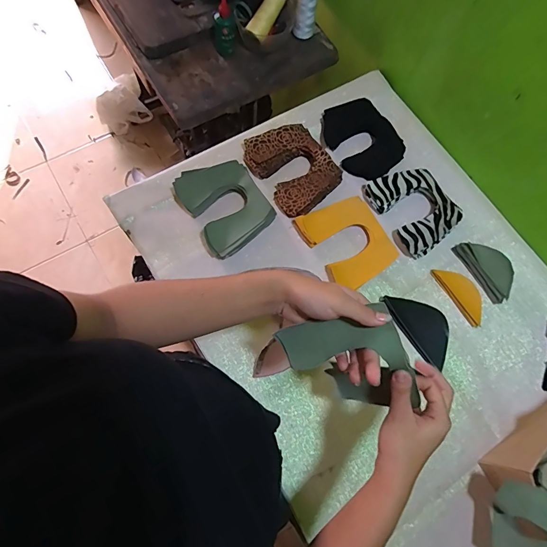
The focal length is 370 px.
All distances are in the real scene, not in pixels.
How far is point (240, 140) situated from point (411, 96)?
1.222 ft

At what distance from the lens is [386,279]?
2.116ft

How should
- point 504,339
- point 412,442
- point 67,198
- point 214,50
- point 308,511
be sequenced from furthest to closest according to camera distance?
point 67,198, point 214,50, point 504,339, point 308,511, point 412,442

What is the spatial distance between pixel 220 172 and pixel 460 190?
0.48m

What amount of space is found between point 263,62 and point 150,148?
0.95m

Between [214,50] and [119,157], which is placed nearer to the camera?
[214,50]

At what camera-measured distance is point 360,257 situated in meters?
0.64

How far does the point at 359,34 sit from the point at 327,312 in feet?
2.38

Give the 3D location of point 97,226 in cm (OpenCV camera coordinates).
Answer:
(-69.4, -18.6, 146.4)

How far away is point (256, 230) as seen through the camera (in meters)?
0.64

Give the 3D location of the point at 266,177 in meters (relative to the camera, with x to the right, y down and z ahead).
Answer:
(-0.013, -0.178, 0.695)

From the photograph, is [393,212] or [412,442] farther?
[393,212]

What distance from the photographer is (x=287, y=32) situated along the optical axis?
2.570 ft

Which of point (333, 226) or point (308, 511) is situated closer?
point (308, 511)

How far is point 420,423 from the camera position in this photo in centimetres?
36.5

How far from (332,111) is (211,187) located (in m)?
0.29

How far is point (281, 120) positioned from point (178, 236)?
1.039ft

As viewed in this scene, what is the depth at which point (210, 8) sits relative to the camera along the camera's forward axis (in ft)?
2.57

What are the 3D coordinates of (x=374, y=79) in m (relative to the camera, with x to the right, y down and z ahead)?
(0.211, -0.405, 0.777)

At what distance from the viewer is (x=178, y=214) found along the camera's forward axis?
65.5 centimetres

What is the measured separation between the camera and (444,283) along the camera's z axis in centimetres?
64.4

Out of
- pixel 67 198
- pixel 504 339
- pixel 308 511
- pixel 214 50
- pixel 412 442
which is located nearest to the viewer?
pixel 412 442

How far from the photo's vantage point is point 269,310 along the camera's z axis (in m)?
0.39
